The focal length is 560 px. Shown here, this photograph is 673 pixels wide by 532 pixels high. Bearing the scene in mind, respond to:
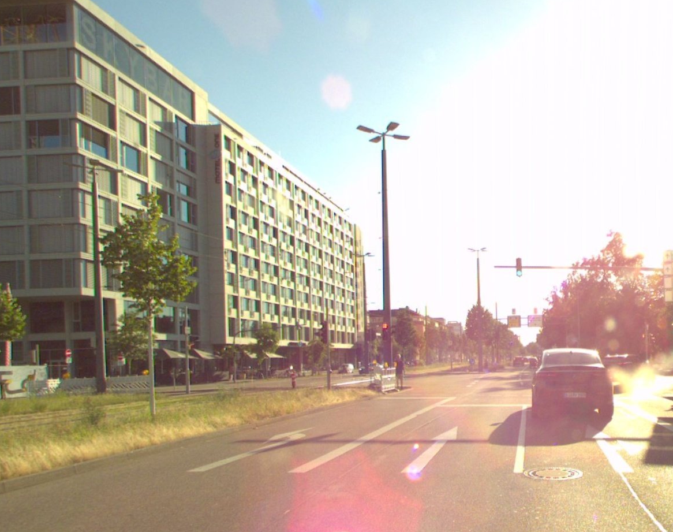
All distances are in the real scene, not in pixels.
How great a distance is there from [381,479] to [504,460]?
6.50 feet

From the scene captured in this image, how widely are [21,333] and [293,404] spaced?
60.6 feet

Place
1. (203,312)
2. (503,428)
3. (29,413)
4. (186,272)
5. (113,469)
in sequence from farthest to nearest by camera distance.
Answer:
(203,312) > (29,413) > (186,272) > (503,428) > (113,469)

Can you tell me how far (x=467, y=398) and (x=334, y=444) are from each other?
1177 cm

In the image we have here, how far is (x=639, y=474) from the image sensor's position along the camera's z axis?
239 inches

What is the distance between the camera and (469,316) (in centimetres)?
6070

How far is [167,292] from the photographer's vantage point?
15.8 metres

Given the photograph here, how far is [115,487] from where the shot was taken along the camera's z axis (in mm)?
7515

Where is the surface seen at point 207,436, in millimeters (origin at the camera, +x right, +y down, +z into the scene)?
(-2345, 3262, 11536)

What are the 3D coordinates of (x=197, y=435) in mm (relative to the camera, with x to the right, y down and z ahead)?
(-2522, 3235, 11594)

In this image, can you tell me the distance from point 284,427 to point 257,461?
444cm

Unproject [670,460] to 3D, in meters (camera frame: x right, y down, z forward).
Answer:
(4.71, 2.69, 6.84)

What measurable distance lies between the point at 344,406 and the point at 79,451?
10.0 metres

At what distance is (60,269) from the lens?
5928 cm

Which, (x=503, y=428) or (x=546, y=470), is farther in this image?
(x=503, y=428)

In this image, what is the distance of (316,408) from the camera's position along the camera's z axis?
16.5 metres

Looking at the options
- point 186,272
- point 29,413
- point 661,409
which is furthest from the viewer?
point 29,413

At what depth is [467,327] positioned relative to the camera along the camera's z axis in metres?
60.9

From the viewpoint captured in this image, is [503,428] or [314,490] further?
[503,428]

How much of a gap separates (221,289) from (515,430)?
220 ft

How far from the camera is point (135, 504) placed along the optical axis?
661 cm

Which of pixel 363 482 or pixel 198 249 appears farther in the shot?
pixel 198 249

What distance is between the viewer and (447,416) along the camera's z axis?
13.9 meters
